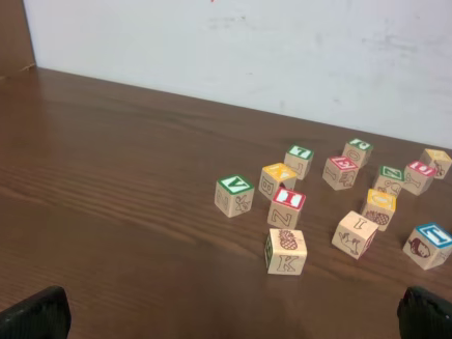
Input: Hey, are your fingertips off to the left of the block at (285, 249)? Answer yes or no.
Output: yes
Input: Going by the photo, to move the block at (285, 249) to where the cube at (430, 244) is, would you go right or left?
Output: right
